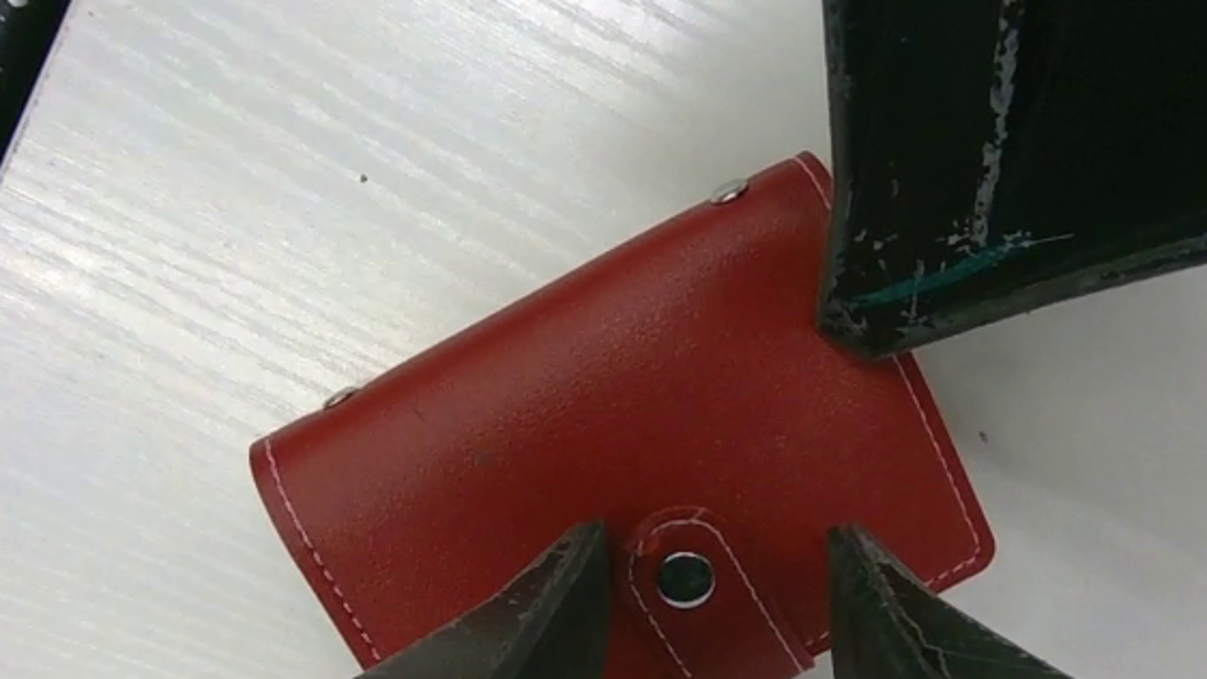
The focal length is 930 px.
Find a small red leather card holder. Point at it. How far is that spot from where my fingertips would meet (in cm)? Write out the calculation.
Where the fingertips would meet: pixel (715, 540), depth: about 15.0 cm
Small red leather card holder: pixel (651, 405), depth: about 14.9 cm
Ahead = object depth - fingertip depth = 14.9 - 15.0 = -0.1 cm
Right of the fingertips: about -1.0 cm
Down from the fingertips: about -2.2 cm
Distance = sqrt(ahead^2 + right^2 + down^2) = sqrt((-0.1)^2 + (-1.0)^2 + (-2.2)^2) = 2.4 cm
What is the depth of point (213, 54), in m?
0.149
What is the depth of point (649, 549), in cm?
14.9
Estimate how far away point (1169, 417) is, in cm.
18.7
